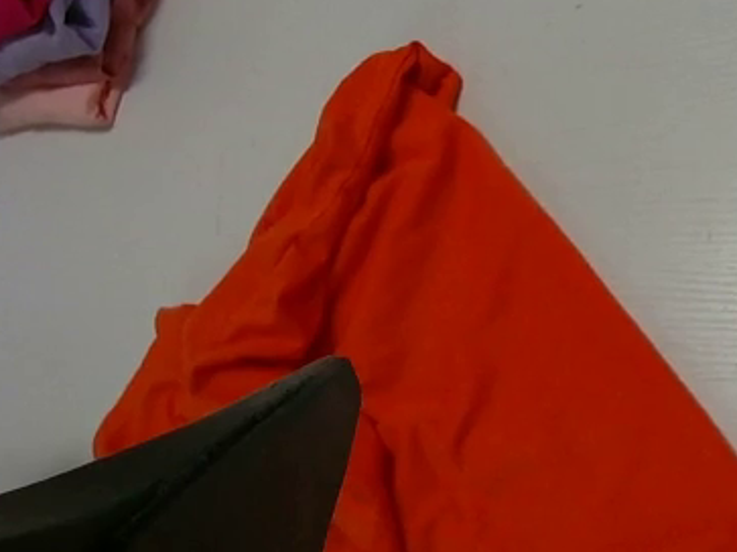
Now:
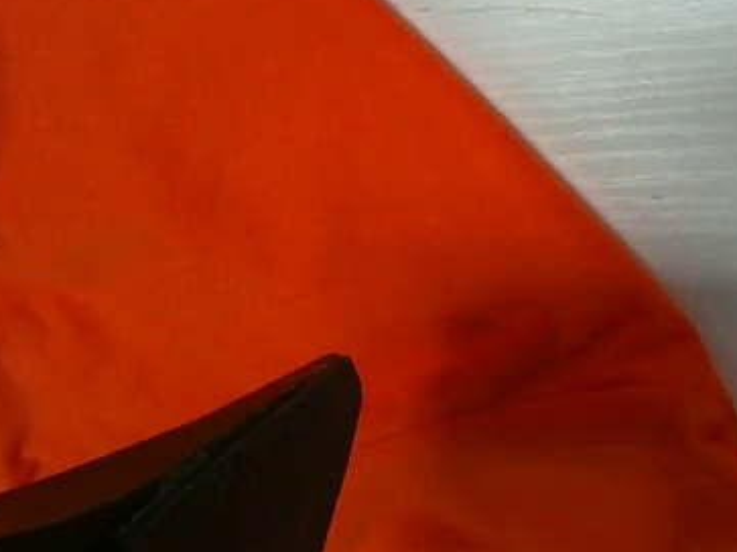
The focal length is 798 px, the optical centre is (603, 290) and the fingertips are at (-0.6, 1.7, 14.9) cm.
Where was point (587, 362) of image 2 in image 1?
out of view
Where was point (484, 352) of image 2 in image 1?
[682, 546]
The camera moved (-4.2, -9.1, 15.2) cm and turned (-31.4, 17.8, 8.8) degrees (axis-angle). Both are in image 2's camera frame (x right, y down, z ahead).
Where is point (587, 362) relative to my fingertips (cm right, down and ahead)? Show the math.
Match in image 1: out of view, so can't triangulate
Estimated depth ≈ 17.3 cm
Right of the camera = (x − centre x) × depth / focal length = (587 − 603) × 17.3 / 798 = -0.3 cm
Down from the camera = (y − centre y) × depth / focal length = (362 − 290) × 17.3 / 798 = 1.6 cm
From the fingertips = (right, down, depth) − fingertips = (-0.3, 1.6, 17.3) − (-0.6, 1.7, 14.9) = (0.3, -0.1, 2.4) cm
Between the fingers? no
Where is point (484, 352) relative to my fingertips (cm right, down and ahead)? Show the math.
Match in image 1: (682, 546)
Lens distortion: small
Without the rotation = (682, 546) rotated by (31.4, -17.8, -8.8) degrees = (430, 100)
Shift in y = 100 − 352 = -252 px
Pixels from centre = 100 − 290 = -190 px
Depth = (focal length × move down − pixels from centre × move ahead) / shift = (798 × (-9.1) − (-190) × 15.2) / (-252) = (-7261.8 − (-2888)) / (-252) = -4373.8 / (-252) = 17.4 cm
Right of the camera = (x − centre x) × depth / focal length = (484 − 603) × 17.4 / 798 = -2.6 cm
Down from the camera = (y − centre y) × depth / focal length = (352 − 290) × 17.4 / 798 = 1.4 cm
From the fingertips = (right, down, depth) − fingertips = (-2.6, 1.4, 17.4) − (-0.6, 1.7, 14.9) = (-2.0, -0.3, 2.5) cm
Between the fingers? no
